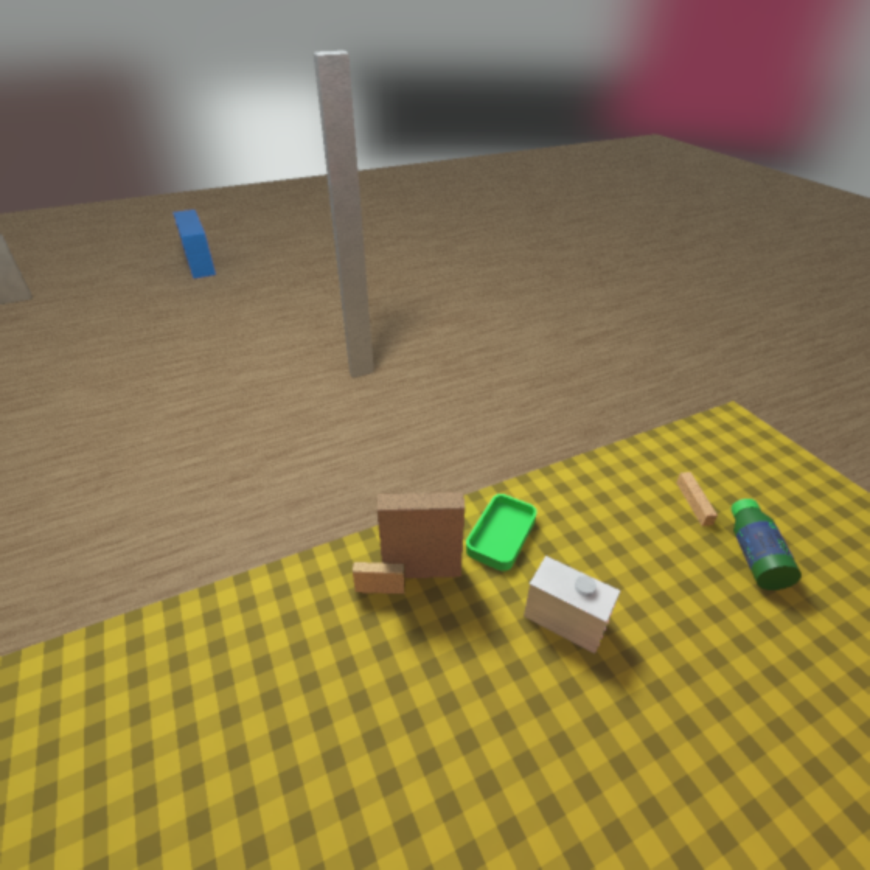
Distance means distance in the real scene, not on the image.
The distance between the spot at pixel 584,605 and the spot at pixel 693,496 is 25.4 centimeters.
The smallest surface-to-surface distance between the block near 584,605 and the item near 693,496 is 19.2 centimeters.
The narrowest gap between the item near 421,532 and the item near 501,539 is 1.2 centimeters.
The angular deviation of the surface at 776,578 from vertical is 0°.
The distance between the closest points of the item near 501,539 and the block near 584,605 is 3.8 centimeters.
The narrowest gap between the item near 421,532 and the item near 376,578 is 0.6 centimeters.
